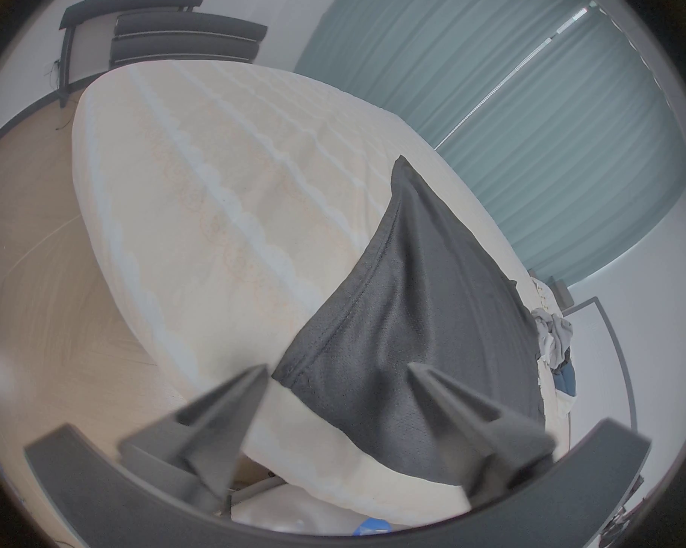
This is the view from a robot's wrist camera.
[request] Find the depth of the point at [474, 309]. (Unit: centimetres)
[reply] 22.5cm.
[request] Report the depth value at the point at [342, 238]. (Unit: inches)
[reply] 6.2in.
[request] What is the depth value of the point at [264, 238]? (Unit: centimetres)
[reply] 11.8cm.
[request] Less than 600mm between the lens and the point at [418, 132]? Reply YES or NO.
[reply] NO.
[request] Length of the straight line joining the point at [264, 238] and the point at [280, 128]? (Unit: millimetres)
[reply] 165mm.
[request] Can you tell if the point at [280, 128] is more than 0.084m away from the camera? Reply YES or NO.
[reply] YES.
